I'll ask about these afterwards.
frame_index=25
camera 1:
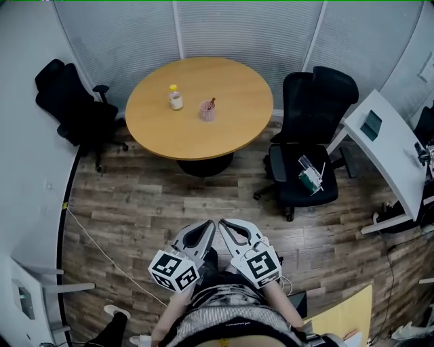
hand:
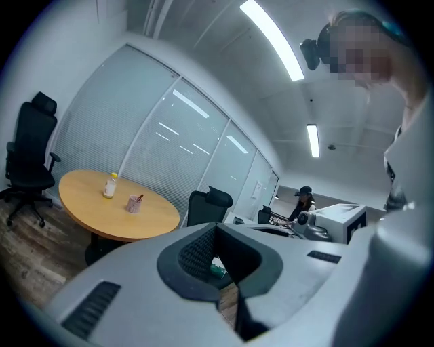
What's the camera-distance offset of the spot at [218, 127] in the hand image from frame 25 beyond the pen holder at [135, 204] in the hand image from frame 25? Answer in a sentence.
The distance from the camera to the spot at [218, 127] in the hand image from frame 25 exceeds that to the pen holder at [135, 204] in the hand image from frame 25 by 1.18 m.
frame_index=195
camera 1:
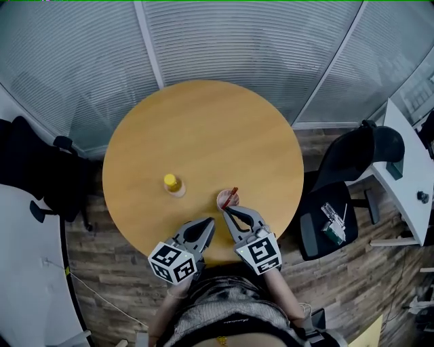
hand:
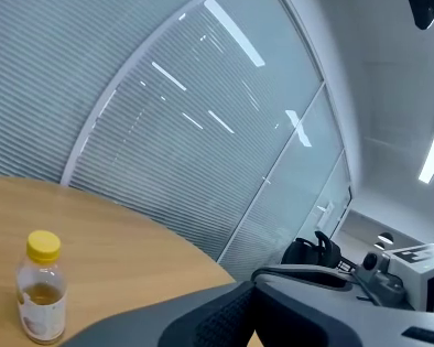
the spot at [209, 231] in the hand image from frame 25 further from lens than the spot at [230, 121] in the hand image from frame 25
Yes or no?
no
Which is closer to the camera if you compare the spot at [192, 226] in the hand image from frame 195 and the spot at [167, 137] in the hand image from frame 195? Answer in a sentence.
Weighing the spot at [192, 226] in the hand image from frame 195 against the spot at [167, 137] in the hand image from frame 195 for camera distance, the nearer is the spot at [167, 137] in the hand image from frame 195.
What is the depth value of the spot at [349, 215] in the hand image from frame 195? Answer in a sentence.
Relative to the camera, the spot at [349, 215] in the hand image from frame 195 sits at a depth of 3.33 m.
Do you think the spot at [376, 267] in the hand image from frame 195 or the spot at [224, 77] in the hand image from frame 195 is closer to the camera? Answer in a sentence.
The spot at [376, 267] in the hand image from frame 195 and the spot at [224, 77] in the hand image from frame 195 differ in depth, and the closer of them is the spot at [376, 267] in the hand image from frame 195.
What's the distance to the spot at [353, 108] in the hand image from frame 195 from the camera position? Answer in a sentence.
The photo places the spot at [353, 108] in the hand image from frame 195 at a depth of 1.77 m.
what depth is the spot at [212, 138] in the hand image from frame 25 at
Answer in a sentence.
Measured from the camera, the spot at [212, 138] in the hand image from frame 25 is 1.68 m away.
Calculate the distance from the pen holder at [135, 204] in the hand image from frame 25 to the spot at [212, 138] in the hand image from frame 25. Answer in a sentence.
As the crow flies, the pen holder at [135, 204] in the hand image from frame 25 to the spot at [212, 138] in the hand image from frame 25 is 1.47 m.
